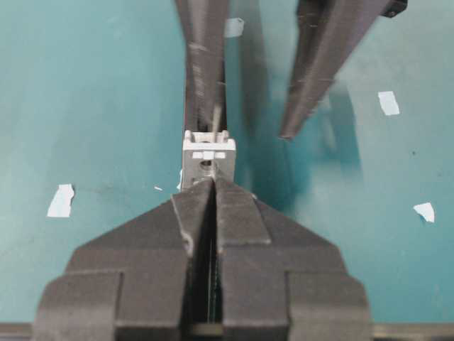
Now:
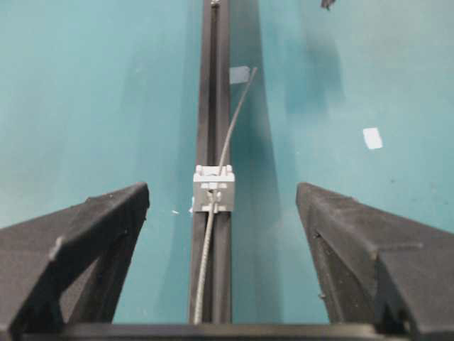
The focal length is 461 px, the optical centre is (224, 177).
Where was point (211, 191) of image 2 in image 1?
[204, 163]
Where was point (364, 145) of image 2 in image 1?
[380, 111]
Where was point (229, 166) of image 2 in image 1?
[226, 132]
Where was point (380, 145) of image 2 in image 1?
[397, 112]
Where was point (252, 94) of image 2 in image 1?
[248, 51]
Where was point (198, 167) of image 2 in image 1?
[187, 133]
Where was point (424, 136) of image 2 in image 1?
[447, 102]
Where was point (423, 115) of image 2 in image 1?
[445, 77]
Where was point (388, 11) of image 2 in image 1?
out of view
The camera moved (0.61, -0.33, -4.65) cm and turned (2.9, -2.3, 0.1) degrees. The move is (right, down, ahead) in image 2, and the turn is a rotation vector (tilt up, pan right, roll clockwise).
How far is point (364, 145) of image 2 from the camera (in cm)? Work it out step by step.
Match in image 1: (380, 111)
Lens distortion: small
Without the rotation = (380, 111) rotated by (-2.9, 2.3, -0.1) degrees = (400, 134)
Disparity in x = 400 - 364 = 36 px
Pixels from centre = 400 - 224 = 176 px
Depth = (focal length * move right - pixels from centre * move ahead) / disparity = (461 * 0.61 - 176 * (-4.65)) / 36 = (281.21 - (-818.4)) / 36 = 1099.61 / 36 = 30.5 cm
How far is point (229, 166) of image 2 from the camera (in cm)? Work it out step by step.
Match in image 1: (226, 132)
Lens distortion: small
Without the rotation = (226, 132) rotated by (-2.9, 2.3, -0.1) degrees = (244, 155)
Disparity in x = 244 - 229 = 15 px
Pixels from centre = 244 - 224 = 20 px
Depth = (focal length * move right - pixels from centre * move ahead) / disparity = (461 * 0.61 - 20 * (-4.65)) / 15 = (281.21 - (-93)) / 15 = 374.21 / 15 = 24.9 cm
